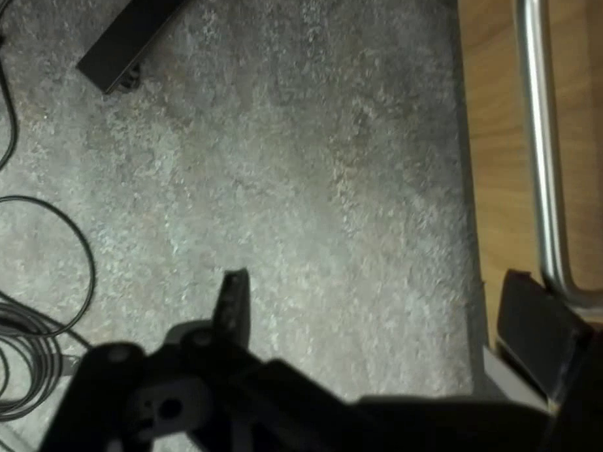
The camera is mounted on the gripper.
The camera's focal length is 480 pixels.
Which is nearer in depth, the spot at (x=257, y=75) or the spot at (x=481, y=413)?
the spot at (x=481, y=413)
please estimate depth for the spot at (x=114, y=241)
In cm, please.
90.9 cm
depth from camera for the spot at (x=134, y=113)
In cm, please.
88.1 cm
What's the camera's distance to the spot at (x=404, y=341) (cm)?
93.8 cm
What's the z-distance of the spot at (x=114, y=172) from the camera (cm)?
89.4 cm
